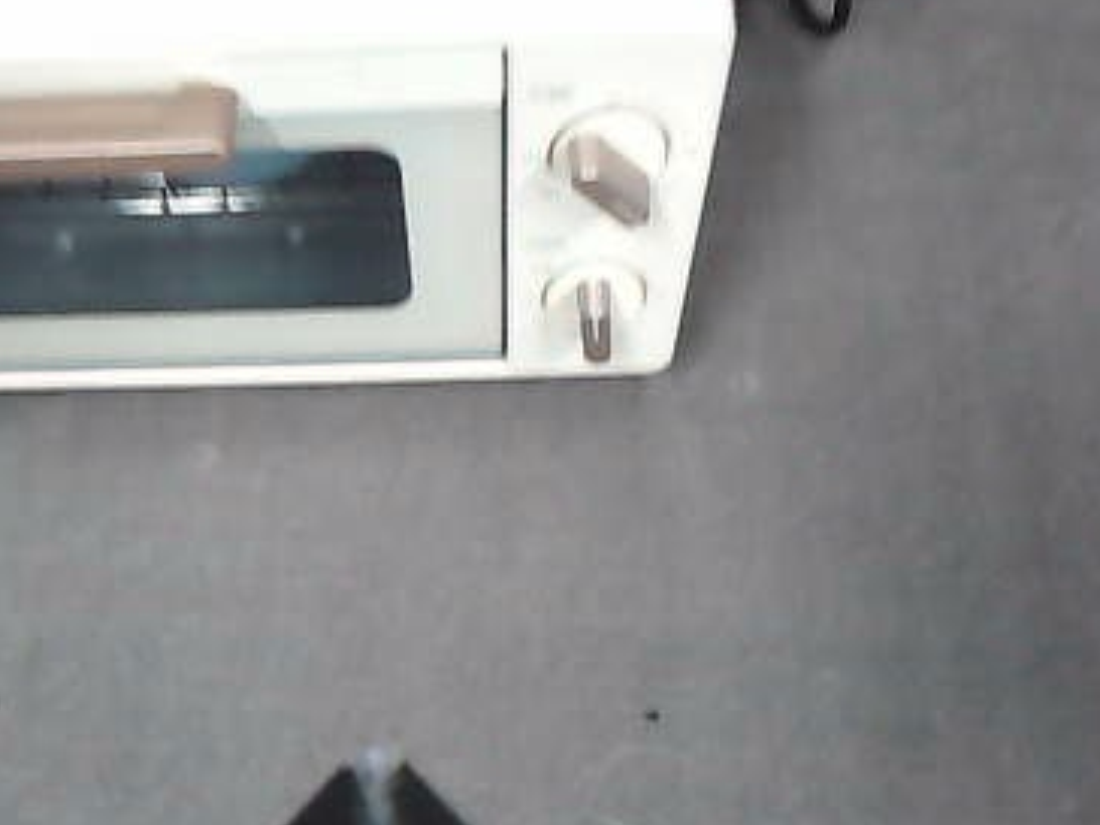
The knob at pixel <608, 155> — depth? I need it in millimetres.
414
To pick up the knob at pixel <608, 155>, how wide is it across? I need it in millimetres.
33
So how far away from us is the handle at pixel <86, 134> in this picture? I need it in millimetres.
389
